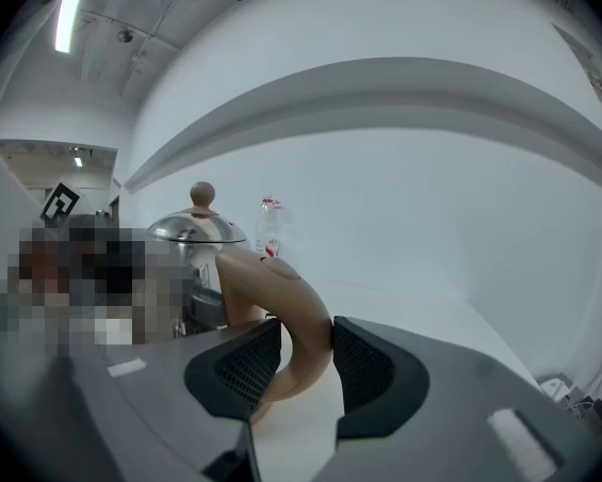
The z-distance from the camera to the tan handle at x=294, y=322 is 89 millimetres.
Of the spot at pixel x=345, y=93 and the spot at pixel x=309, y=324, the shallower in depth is the spot at pixel x=309, y=324.
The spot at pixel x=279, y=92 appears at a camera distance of 453 millimetres.
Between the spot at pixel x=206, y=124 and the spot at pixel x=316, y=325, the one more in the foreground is the spot at pixel x=316, y=325.
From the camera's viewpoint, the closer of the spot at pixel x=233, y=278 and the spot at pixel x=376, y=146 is the spot at pixel x=233, y=278.
